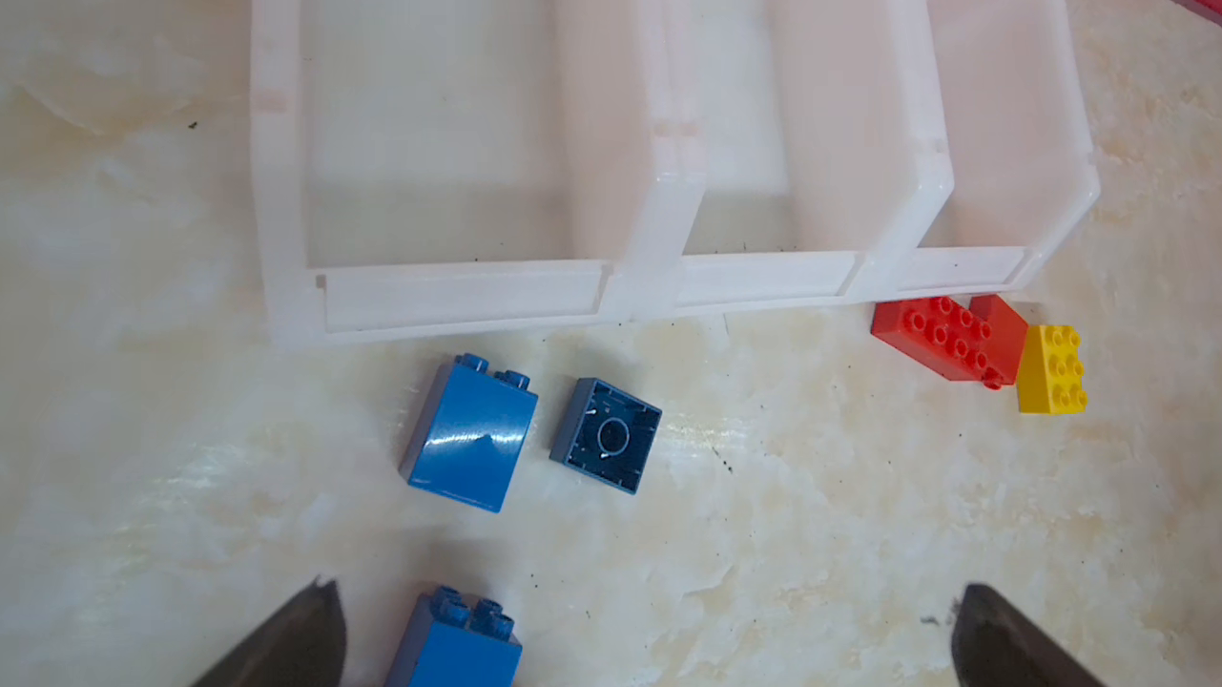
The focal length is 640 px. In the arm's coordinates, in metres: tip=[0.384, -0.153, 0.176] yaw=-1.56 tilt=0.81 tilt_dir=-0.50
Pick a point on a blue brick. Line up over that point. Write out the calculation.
Blue brick: at (612, 422)
Where the gripper would land: (468, 500)
Gap right in the image ≈ 0.055 m
Gap up in the image ≈ 0.021 m
Image right, in the arm's axes = (cos(yaw), sin(yaw)) = (cos(-1.56), sin(-1.56)) = (0.011, -1.000)
Image up, in the arm's axes = (-sin(yaw), cos(yaw)) = (1.000, 0.011)
Move = gap right · image right + gap up · image up = 0.055 · (0.011, -1.000) + 0.021 · (1.000, 0.011) = (0.022, -0.055) m
Target = tip + move = (0.384, -0.153) + (0.022, -0.055) = (0.406, -0.208) m
Distance to move = √(0.022² + (-0.055)²) = 0.059 m
Lined up to begin with (within 0.02 m)? 0.059 ≥ 0.02, so no
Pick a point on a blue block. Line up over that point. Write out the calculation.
Blue block: at (466, 442)
Where the gripper would land: (468, 500)
Gap right in the image ≈ -0.002 m
Gap up in the image ≈ 0.017 m
Image right, in the arm's axes = (cos(yaw), sin(yaw)) = (cos(-1.56), sin(-1.56)) = (0.011, -1.000)
Image up, in the arm's axes = (-sin(yaw), cos(yaw)) = (1.000, 0.011)
Move = gap right · image right + gap up · image up = -0.002 · (0.011, -1.000) + 0.017 · (1.000, 0.011) = (0.017, 0.002) m
Target = tip + move = (0.384, -0.153) + (0.017, 0.002) = (0.401, -0.151) m
Distance to move = √(0.017² + 0.002²) = 0.017 m
Lined up to begin with (within 0.02 m)? 0.017 < 0.02, so yes
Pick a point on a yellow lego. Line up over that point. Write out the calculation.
Yellow lego: at (1051, 370)
Where the gripper would land: (468, 500)
Gap right in the image ≈ 0.324 m
Gap up in the image ≈ 0.043 m
Image right, in the arm's axes = (cos(yaw), sin(yaw)) = (cos(-1.56), sin(-1.56)) = (0.011, -1.000)
Image up, in the arm's axes = (-sin(yaw), cos(yaw)) = (1.000, 0.011)
Move = gap right · image right + gap up · image up = 0.324 · (0.011, -1.000) + 0.043 · (1.000, 0.011) = (0.047, -0.324) m
Target = tip + move = (0.384, -0.153) + (0.047, -0.324) = (0.431, -0.477) m
Distance to move = √(0.047² + (-0.324)²) = 0.327 m
Lined up to begin with (within 0.02 m)? 0.327 ≥ 0.02, so no
